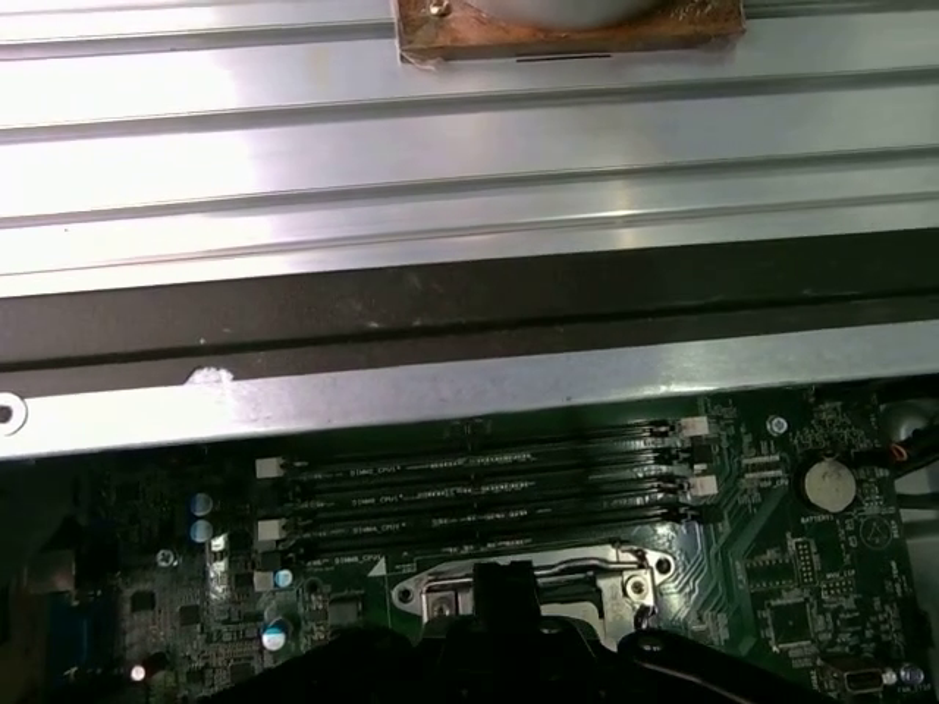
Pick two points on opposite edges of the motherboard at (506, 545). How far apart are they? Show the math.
True size ≈ 29.8 cm
Opposite edges: (84, 547), (904, 545)
Apparent size = √((904 − 84)² + (547 − 545)²) = 820 px
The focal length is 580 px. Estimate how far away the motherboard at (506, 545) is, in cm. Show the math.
Distance = focal length × true size / apparent size = 580 × 29.8 / 820 = 21.1 cm
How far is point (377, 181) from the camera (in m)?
0.257
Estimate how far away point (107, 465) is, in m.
0.208
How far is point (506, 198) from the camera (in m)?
0.260
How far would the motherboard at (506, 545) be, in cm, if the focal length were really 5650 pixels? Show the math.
Distance = focal length × true size / apparent size = 5650 × 29.8 / 820 = 205.3 cm
